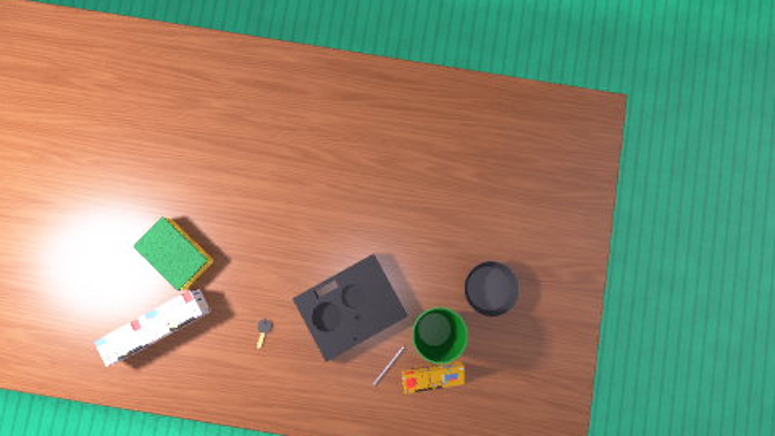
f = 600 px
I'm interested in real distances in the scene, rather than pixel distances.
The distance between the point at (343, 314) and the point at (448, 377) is 194 mm.
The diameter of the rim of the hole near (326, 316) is 48 mm.
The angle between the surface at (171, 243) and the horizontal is 1 degree.
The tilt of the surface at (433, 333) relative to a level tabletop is 1 degree.
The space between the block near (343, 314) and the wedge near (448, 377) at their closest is 74 mm.
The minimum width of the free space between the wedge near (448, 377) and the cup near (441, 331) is 21 mm.
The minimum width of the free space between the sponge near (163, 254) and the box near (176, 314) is 10 mm.
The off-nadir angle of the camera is 5 degrees.
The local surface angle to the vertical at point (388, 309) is 90 degrees.
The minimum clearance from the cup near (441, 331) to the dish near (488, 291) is 35 mm.
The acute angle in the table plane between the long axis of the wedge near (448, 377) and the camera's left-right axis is 9 degrees.
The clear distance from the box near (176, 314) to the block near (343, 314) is 138 mm.
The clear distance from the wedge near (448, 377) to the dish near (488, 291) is 83 mm.
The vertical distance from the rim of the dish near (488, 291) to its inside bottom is 25 mm.
